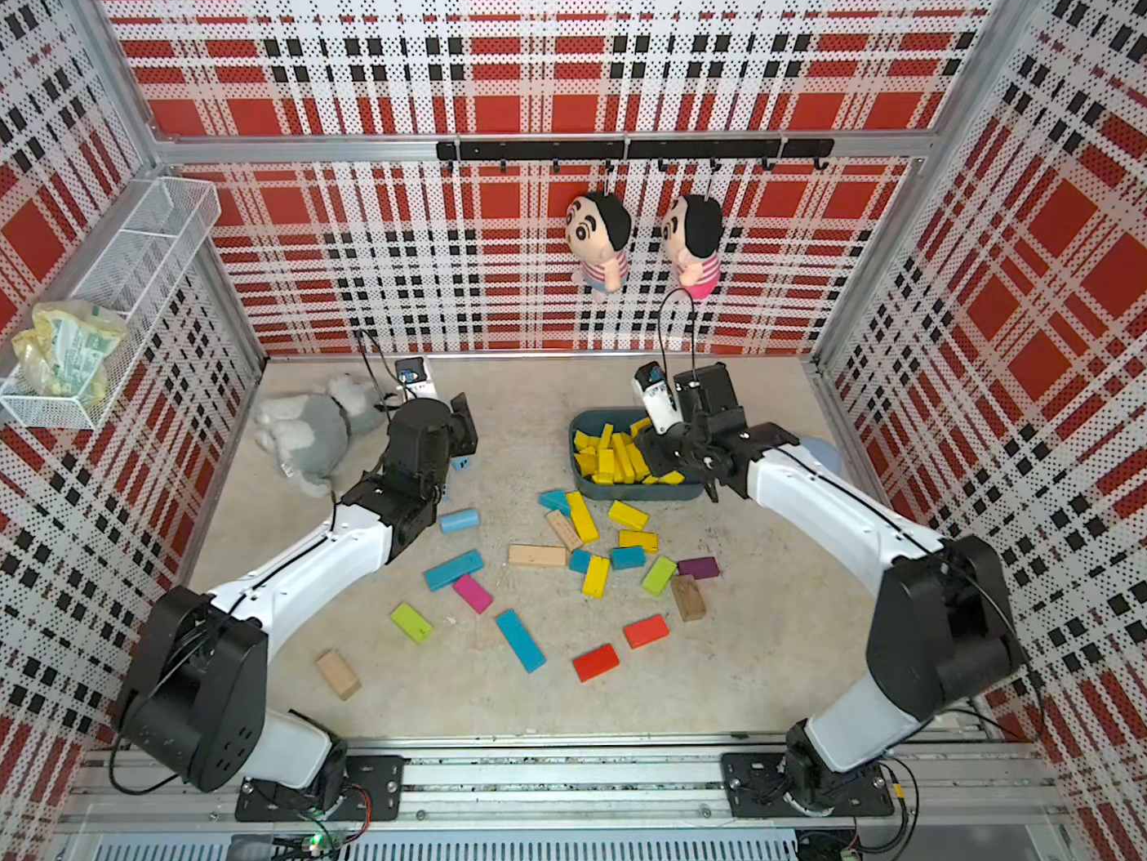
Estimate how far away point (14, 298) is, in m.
0.677
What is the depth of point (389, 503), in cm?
63.1
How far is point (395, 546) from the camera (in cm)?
62.4
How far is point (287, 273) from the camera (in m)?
1.123
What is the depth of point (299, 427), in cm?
98.7
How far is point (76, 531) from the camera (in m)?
0.770
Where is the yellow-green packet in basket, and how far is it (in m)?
(66, 347), 0.637 m
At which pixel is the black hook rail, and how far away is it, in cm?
(448, 152), 89.7 cm
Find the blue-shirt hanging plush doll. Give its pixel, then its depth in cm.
(597, 225), 92.2 cm
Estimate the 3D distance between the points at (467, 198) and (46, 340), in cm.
62.7
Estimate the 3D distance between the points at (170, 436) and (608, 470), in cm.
72.3
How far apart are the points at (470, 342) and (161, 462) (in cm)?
61.6
